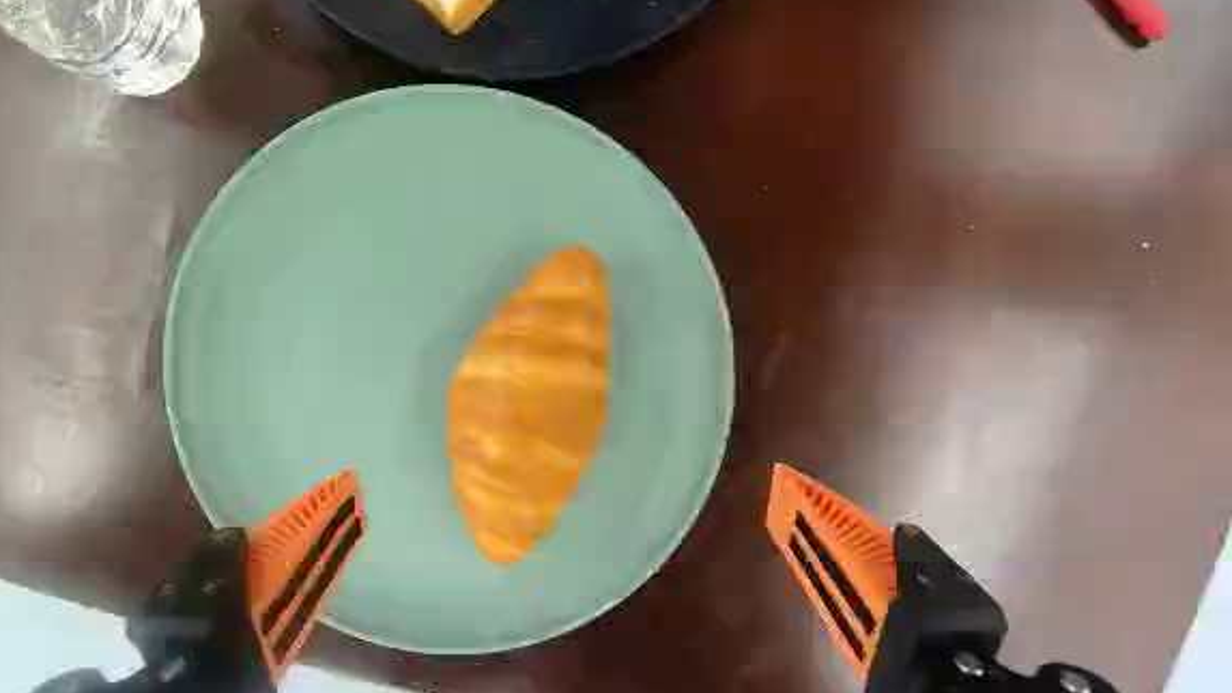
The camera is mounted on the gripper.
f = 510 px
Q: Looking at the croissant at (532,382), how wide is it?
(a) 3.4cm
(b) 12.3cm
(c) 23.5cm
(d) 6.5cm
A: d
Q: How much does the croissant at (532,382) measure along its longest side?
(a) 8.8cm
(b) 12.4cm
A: b
